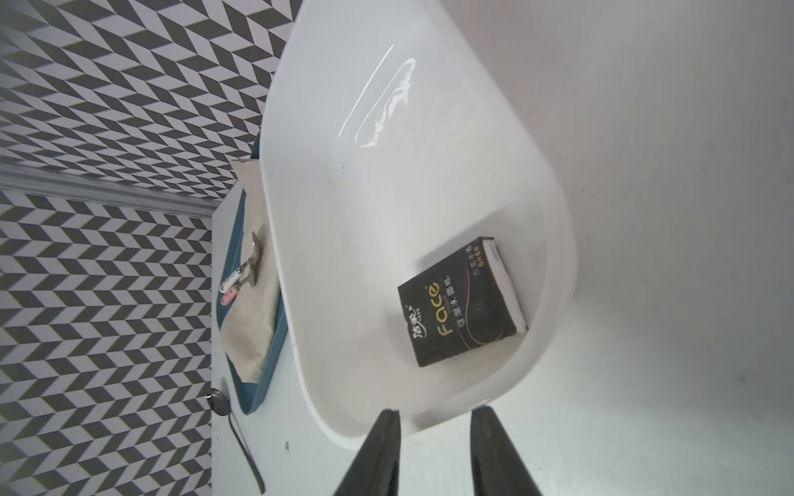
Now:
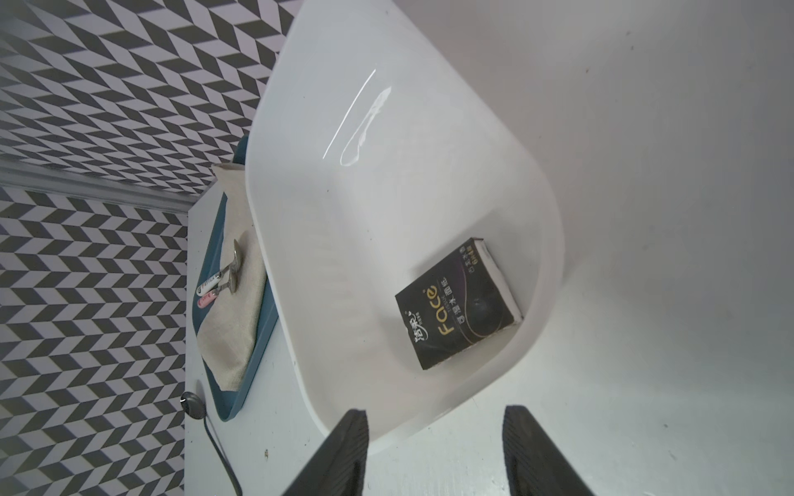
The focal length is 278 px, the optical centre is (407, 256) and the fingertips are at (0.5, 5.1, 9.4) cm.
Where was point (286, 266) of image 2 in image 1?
[296, 248]
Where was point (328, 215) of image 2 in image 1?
[343, 193]
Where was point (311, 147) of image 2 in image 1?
[327, 124]
